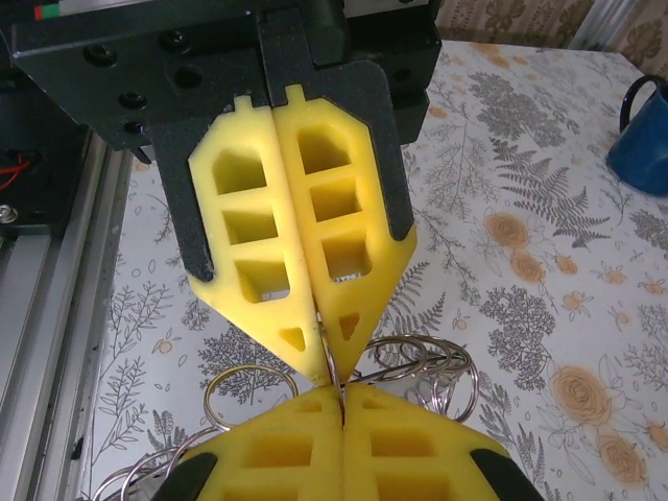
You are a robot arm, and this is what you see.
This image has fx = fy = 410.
(1) How far are the point at (x=191, y=180) and the point at (x=621, y=337) from each other?
[1] 13.7 in
[2] 8.1 in
Solution: [1] 13.7 in
(2) Checking: how far is the point at (x=28, y=29) from my camera right now?
[1] 1.7 in
[2] 6.2 in
[3] 3.3 in
Solution: [3] 3.3 in
(3) Which of the point at (x=614, y=349) and the point at (x=408, y=209) is the camera farther from?
[1] the point at (x=614, y=349)
[2] the point at (x=408, y=209)
Solution: [1] the point at (x=614, y=349)
(4) Give me the depth of the point at (x=621, y=337).
[1] 12.3 in
[2] 22.0 in
[3] 39.3 in
Solution: [1] 12.3 in
(5) Check which of the point at (x=353, y=445) and the point at (x=191, y=180) is farther from the camera.
[1] the point at (x=191, y=180)
[2] the point at (x=353, y=445)
Solution: [1] the point at (x=191, y=180)
(6) please estimate depth for the point at (x=311, y=320)
[1] 2.2 in
[2] 3.5 in
Solution: [2] 3.5 in
